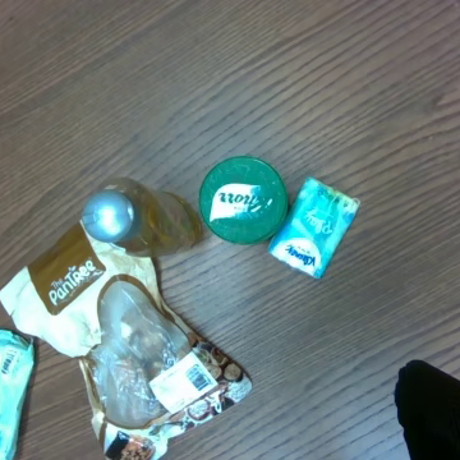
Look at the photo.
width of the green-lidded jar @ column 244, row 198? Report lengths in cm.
I'd put it at 6.3 cm.
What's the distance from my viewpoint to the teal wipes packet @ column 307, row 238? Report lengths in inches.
Maybe 13.9 in.
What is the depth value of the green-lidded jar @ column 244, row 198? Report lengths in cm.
Somewhere near 29.9 cm.
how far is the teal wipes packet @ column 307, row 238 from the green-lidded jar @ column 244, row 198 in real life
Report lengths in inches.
My estimate is 3.3 in.
